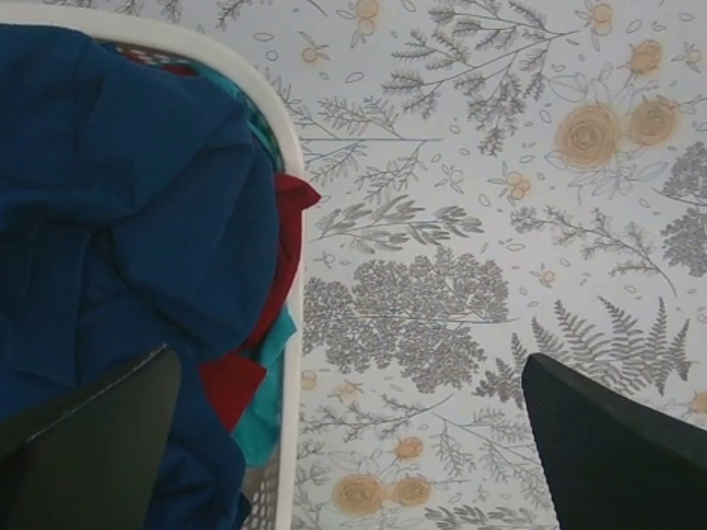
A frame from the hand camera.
Find the distance between the basket @ (291,420) and the camera. (Unit: centimeters) Round it. Answer in JSON.
Answer: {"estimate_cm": 33}
Can you tell me whether the spot at (553,450) or the spot at (686,455) is closer to the camera? Answer in JSON.
Answer: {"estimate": "spot at (686,455)"}
Distance, the basket @ (291,420) to the spot at (686,455)? (Unit: centimeters) Round it. Answer in JSON.
Answer: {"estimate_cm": 27}
